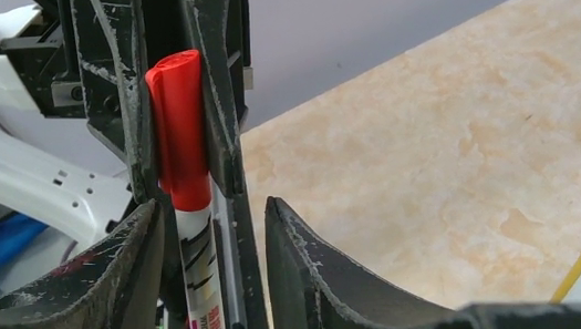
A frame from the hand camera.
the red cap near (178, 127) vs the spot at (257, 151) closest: red cap near (178, 127)
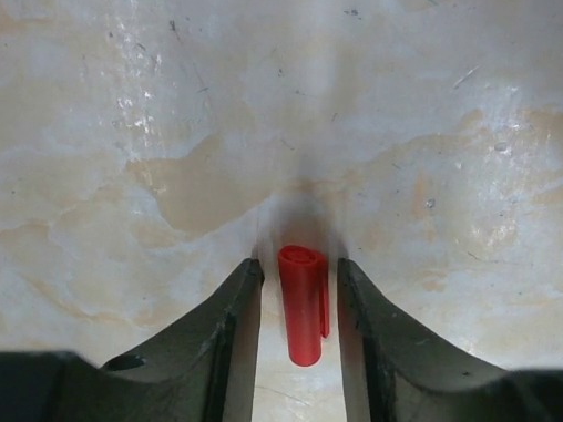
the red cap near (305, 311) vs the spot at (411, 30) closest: spot at (411, 30)
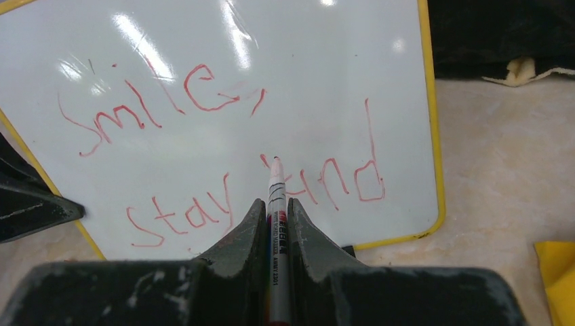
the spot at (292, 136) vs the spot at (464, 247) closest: spot at (292, 136)
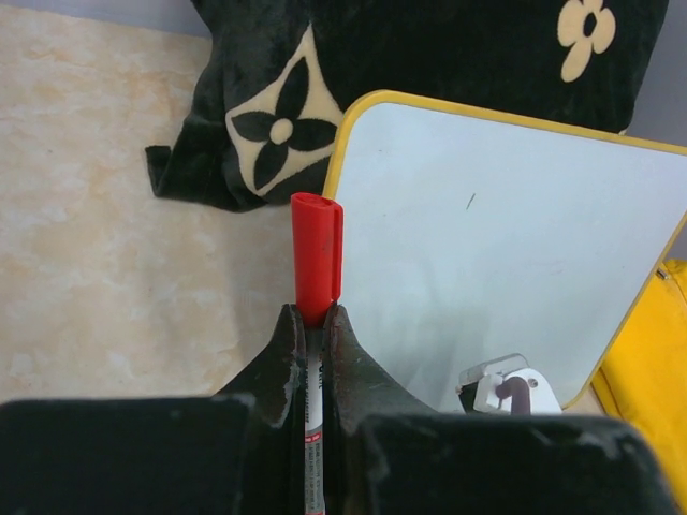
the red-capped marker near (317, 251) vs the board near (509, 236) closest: red-capped marker
